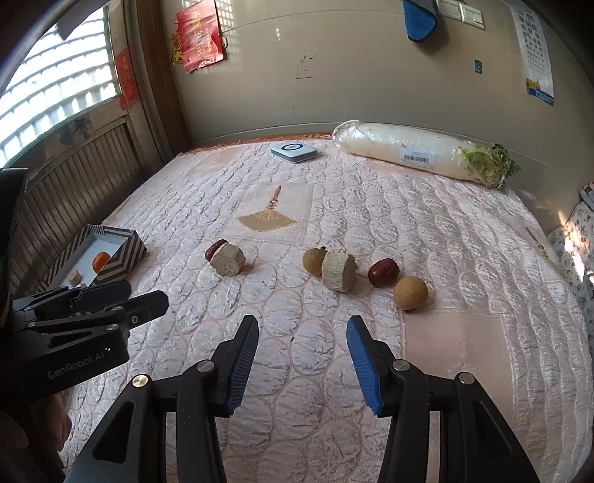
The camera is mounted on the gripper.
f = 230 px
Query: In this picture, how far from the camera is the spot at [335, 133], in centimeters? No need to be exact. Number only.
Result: 38
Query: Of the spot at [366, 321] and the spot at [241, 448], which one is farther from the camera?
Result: spot at [366, 321]
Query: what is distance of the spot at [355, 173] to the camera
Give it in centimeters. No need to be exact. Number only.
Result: 33
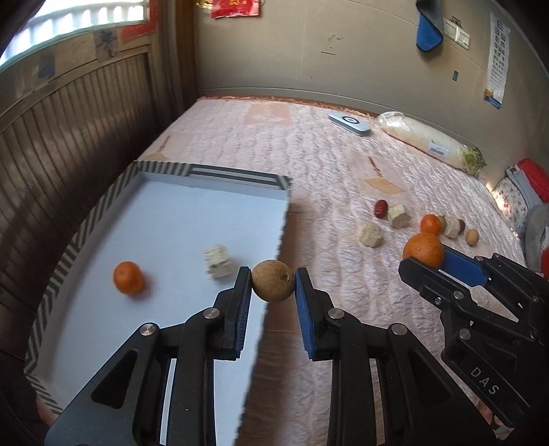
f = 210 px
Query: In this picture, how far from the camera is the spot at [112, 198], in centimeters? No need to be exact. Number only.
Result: 21
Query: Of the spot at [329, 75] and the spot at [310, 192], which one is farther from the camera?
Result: spot at [329, 75]
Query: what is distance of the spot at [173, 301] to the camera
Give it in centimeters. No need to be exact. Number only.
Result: 17
